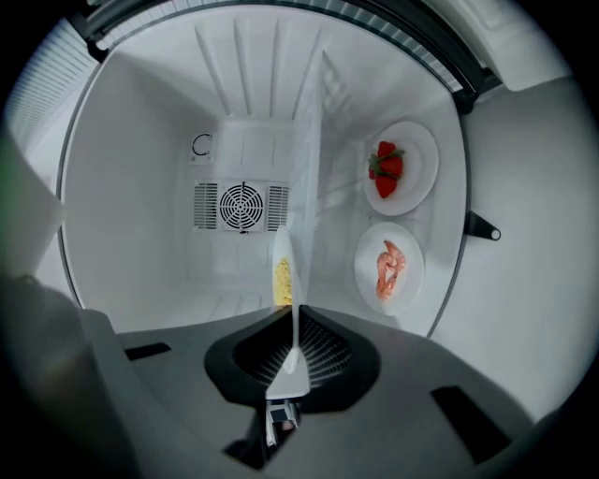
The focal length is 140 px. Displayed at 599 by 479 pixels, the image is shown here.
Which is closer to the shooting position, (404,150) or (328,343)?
(328,343)

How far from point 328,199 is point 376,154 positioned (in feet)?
0.409

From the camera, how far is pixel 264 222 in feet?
0.867

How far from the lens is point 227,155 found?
22.9 cm

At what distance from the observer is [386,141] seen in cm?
19.6

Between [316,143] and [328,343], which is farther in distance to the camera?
[316,143]

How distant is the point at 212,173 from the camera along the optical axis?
23.0 cm

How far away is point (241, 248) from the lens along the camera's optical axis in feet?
0.876

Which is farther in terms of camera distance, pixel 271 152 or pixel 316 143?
pixel 271 152

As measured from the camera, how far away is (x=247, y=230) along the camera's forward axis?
0.260 meters

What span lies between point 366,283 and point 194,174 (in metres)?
0.401

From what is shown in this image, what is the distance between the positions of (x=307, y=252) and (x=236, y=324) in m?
0.076

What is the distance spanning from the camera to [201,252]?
0.829ft

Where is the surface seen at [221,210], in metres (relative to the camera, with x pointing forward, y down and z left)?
(0.244, -0.051, 0.147)

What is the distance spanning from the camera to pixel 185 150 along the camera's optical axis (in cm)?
19.6

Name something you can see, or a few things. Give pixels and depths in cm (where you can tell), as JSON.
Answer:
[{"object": "strawberry plate", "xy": [401, 167], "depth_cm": 17.2}, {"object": "wire shelf", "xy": [309, 160]}, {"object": "fan grille", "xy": [243, 205], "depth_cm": 24.8}, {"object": "shrimp plate", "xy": [388, 267], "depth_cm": 20.5}]

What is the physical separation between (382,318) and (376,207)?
7.74 inches

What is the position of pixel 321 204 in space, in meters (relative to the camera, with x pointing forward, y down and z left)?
(0.284, -0.070, -0.045)
